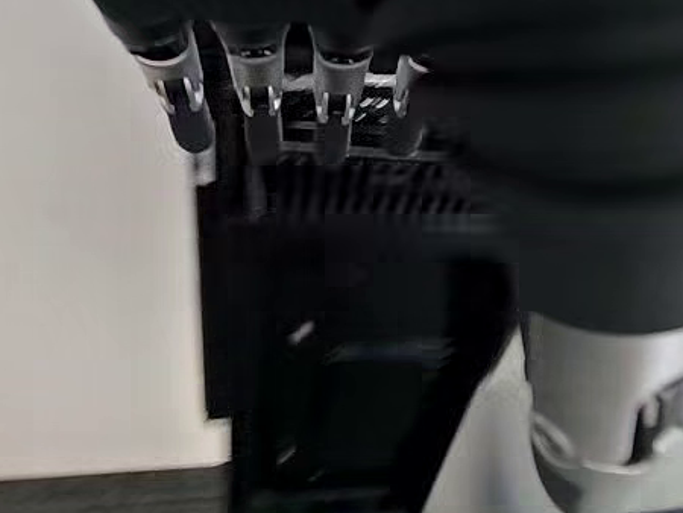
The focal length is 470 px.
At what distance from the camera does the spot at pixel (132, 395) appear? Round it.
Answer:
That's 22 in.
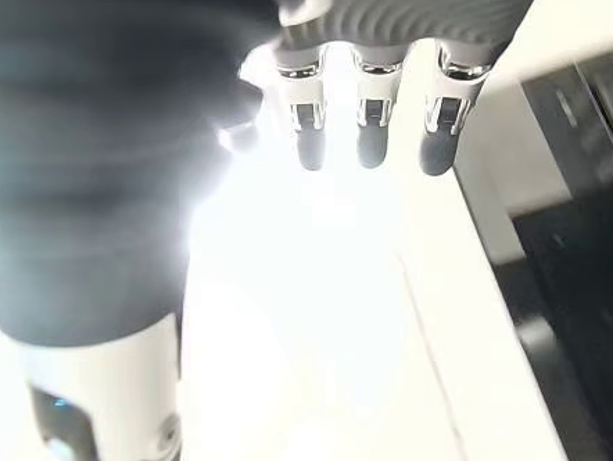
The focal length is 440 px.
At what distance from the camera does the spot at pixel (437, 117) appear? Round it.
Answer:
That's 6 in.
